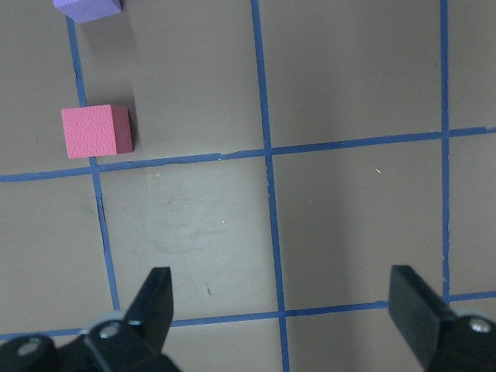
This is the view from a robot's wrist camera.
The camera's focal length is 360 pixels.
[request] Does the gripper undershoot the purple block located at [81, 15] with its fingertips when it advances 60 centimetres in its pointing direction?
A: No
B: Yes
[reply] A
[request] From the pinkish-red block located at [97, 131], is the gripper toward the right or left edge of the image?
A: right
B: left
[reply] A
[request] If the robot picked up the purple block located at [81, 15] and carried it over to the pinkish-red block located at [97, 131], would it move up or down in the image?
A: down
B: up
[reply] A
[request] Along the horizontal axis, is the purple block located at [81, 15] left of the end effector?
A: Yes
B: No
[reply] A
